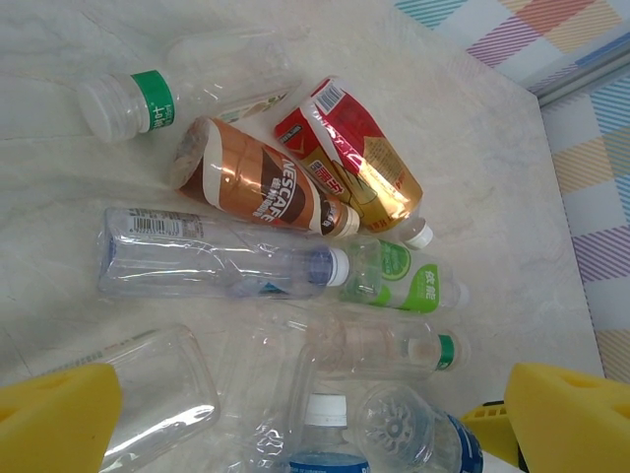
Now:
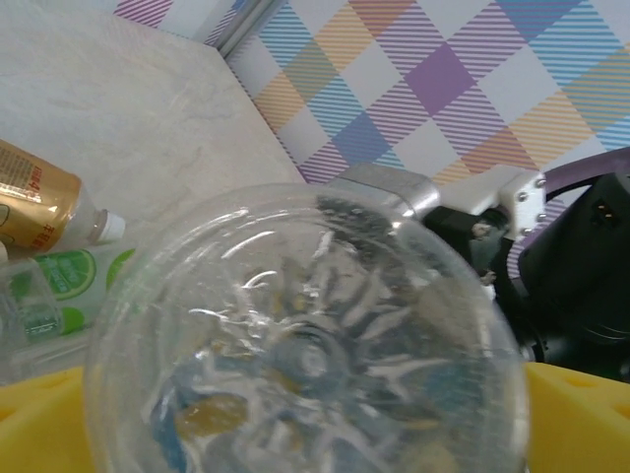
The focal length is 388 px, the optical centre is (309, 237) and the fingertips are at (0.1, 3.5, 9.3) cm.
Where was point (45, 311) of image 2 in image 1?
[373, 281]
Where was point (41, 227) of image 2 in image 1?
[386, 215]
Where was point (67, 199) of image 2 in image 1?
[411, 203]
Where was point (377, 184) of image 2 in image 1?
out of view
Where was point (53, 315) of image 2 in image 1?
[376, 287]
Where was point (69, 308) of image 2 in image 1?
[385, 288]
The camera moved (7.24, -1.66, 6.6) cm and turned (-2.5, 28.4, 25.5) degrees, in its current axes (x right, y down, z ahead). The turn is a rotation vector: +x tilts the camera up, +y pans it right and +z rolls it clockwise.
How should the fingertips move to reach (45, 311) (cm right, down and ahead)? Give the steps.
Match in image 1: (373, 281)
Lens distortion: small
With the camera's turn undone = (373, 281) rotated by (2.5, -28.4, -25.5) degrees = (192, 276)
Disparity in x = 192 - 45 = 147 px
Pixels from centre = 192 - 309 = -117 px
Depth = (focal length * move right - pixels from centre * move ahead) / disparity = (388 * 7.24 - (-117) * 6.6) / 147 = (2809.12 - (-772.2)) / 147 = 3581.32 / 147 = 24.4 cm
Right of the camera ≈ -16.8 cm
Down from the camera ≈ 4.7 cm
Offset = (right, down, depth) - fingertips = (-16.8, 4.7, 24.4) - (0.1, 3.5, 9.3) = (-16.9, 1.2, 15.1) cm
Between the fingers? no
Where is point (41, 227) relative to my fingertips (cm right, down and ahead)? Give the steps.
Match in image 1: (386, 215)
Lens distortion: small
With the camera's turn undone = (386, 215) rotated by (2.5, -28.4, -25.5) degrees = (174, 209)
Disparity in x = 174 - 41 = 133 px
Pixels from centre = 174 - 309 = -135 px
Depth = (focal length * move right - pixels from centre * move ahead) / disparity = (388 * 7.24 - (-135) * 6.6) / 133 = (2809.12 - (-891)) / 133 = 3700.12 / 133 = 27.8 cm
Right of the camera ≈ -19.4 cm
Down from the camera ≈ -0.8 cm
Offset = (right, down, depth) - fingertips = (-19.4, -0.8, 27.8) - (0.1, 3.5, 9.3) = (-19.5, -4.3, 18.5) cm
Between the fingers? no
